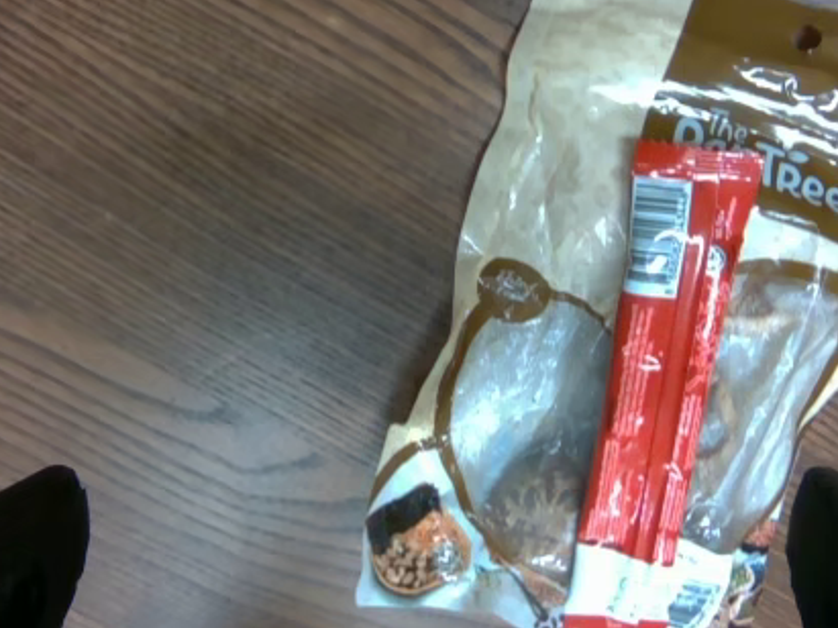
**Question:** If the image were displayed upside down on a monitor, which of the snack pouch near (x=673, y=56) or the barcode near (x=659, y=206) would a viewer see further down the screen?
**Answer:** The snack pouch

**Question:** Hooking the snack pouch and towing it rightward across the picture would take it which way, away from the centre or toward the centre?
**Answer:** Away from the centre

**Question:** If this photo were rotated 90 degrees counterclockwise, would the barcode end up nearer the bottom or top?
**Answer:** Top

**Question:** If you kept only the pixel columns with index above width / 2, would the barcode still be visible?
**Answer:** Yes

